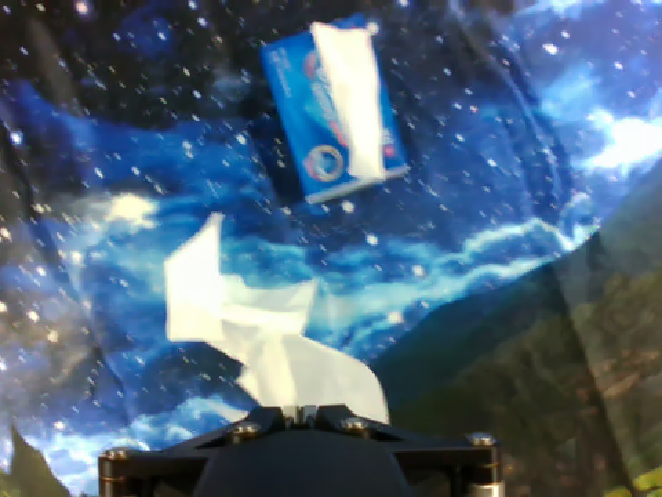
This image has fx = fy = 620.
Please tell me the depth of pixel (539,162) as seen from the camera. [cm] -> ~58.6 centimeters
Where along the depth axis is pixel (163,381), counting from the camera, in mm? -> ~556 millimeters
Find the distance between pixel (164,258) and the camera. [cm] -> ~56.2 centimeters
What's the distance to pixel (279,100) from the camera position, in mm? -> ~546 millimeters
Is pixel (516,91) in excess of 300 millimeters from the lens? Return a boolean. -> true
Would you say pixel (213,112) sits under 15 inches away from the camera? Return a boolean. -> false
